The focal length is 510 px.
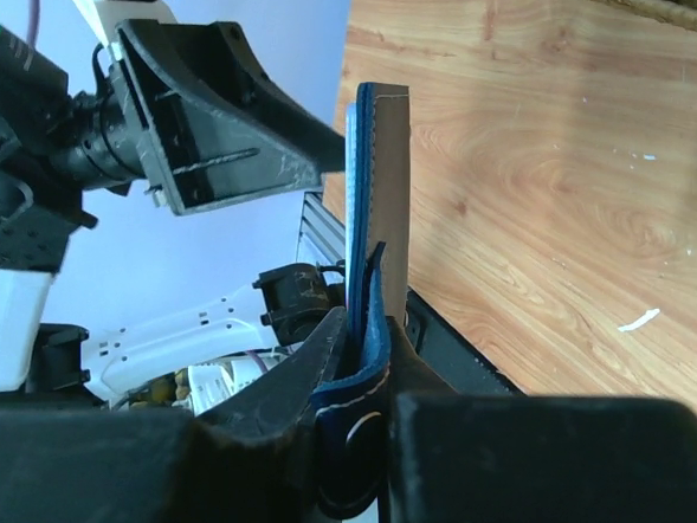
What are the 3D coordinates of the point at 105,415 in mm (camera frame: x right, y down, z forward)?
(-16, 10, 35)

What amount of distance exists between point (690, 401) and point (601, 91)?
21.2 cm

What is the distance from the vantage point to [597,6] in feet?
1.125

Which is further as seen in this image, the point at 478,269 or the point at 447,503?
the point at 478,269

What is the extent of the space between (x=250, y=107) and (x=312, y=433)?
26.0 cm

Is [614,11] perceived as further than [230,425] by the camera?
Yes

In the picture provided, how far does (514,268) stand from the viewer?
1.398 ft

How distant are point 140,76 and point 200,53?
0.167ft

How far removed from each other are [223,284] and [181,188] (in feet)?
2.080

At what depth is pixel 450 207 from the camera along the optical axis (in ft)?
1.663

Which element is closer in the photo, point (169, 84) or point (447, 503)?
point (447, 503)

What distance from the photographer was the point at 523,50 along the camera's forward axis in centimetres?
40.8

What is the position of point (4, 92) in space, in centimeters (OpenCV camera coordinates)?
(-19.1, -9.4, 29.4)

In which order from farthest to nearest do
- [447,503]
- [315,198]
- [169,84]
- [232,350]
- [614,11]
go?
[315,198] > [232,350] > [614,11] > [169,84] > [447,503]

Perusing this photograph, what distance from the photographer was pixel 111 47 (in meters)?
0.270

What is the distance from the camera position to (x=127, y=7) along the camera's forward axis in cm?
28.1

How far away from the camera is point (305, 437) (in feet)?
0.241

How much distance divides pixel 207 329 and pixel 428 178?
0.937 feet

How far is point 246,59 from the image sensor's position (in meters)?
0.310

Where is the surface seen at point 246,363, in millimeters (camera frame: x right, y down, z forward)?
(-186, 189, 953)

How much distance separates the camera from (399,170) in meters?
0.130

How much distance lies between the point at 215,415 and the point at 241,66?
0.872ft

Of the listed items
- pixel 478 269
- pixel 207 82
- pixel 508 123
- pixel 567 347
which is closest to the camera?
pixel 207 82
